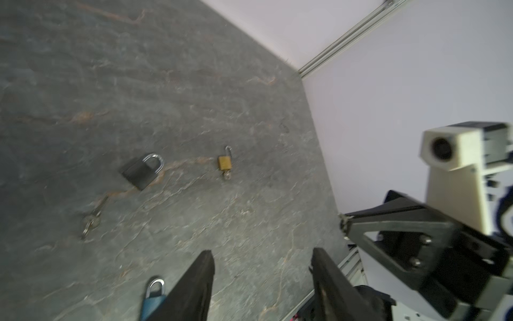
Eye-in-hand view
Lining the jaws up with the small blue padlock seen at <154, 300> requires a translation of 13 centimeters left and 15 centimeters down.
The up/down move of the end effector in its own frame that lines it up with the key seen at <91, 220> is 6 centimeters down.
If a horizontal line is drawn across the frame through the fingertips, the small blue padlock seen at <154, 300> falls below it.
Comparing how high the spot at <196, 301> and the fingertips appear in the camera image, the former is lower.
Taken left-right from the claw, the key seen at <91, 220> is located 19 centimeters left.
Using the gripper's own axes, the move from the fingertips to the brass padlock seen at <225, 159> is 6 centimeters left, 7 centimeters down and 26 centimeters forward.
